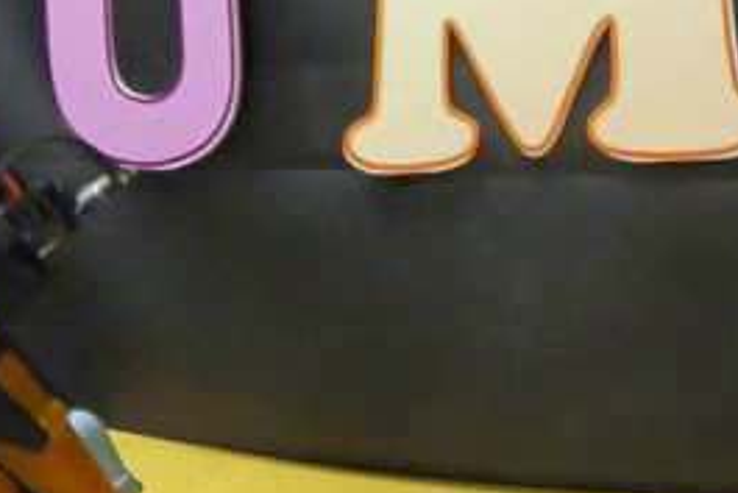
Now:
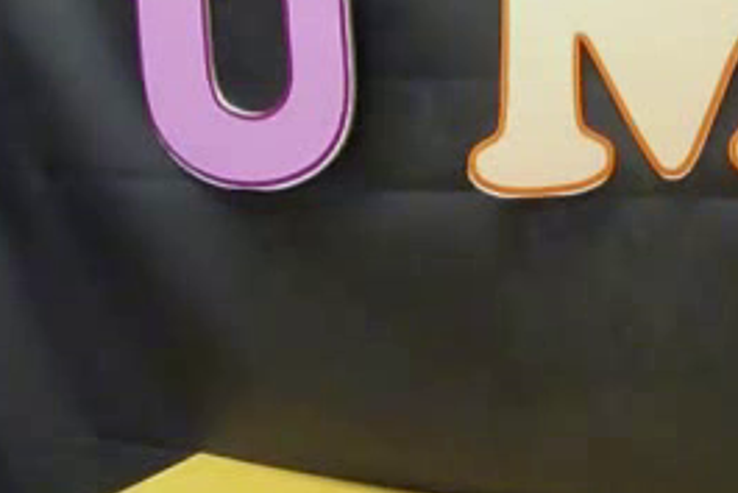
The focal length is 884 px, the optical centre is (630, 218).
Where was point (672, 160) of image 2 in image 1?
[534, 138]
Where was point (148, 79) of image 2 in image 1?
[54, 65]
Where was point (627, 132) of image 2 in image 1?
[492, 112]
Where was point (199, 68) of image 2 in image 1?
[99, 54]
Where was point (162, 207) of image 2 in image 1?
[62, 186]
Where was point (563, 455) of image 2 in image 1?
[434, 423]
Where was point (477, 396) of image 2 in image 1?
[352, 367]
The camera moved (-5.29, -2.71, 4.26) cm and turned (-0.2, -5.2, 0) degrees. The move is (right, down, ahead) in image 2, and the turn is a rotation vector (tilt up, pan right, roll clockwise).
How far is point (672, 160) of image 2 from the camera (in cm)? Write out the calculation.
In image 1: (534, 138)
Lens distortion: too large to triangulate
Depth by eye: about 74.6 cm
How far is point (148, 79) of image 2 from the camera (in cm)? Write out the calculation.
In image 1: (54, 65)
Lens distortion: too large to triangulate
Depth by eye: about 78.9 cm
